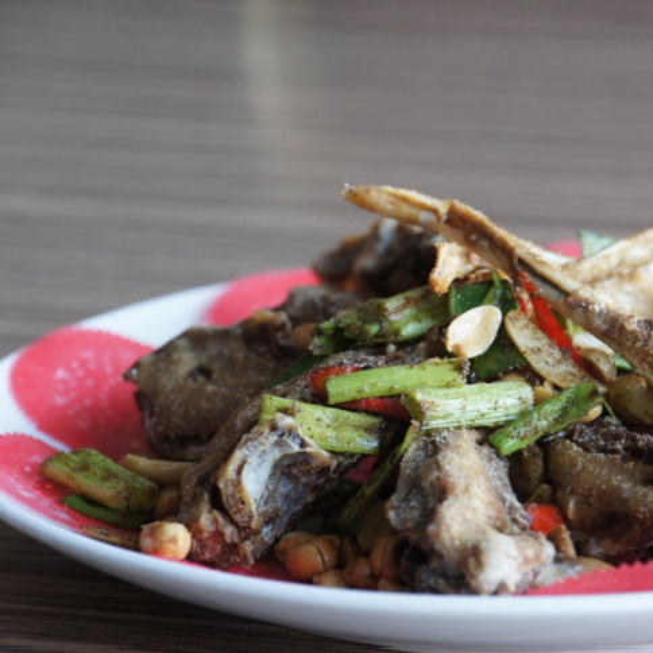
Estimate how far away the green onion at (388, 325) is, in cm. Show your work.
Edge pixels: (311, 339), (449, 306)
Physical span ≈ 3.4 cm
Apparent span = √((449 - 311)² + (339 - 306)²) = 142 px
Focal length ≈ 4090 px
Depth = focal length × physical span / apparent span = 4090 × 3.4 / 142 = 97.9 cm
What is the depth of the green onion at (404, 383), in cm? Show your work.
Edge pixels: (326, 390), (466, 369)
Physical span ≈ 3.3 cm
Apparent span = √((466 - 326)² + (390 - 369)²) = 142 px
Depth = focal length × physical span / apparent span = 4090 × 3.3 / 142 = 95.0 cm
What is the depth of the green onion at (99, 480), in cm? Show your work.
Edge pixels: (51, 455), (153, 509)
Physical span ≈ 2.6 cm
Apparent span = √((153 - 51)² + (509 - 455)²) = 115 px
Depth = focal length × physical span / apparent span = 4090 × 2.6 / 115 = 92.5 cm
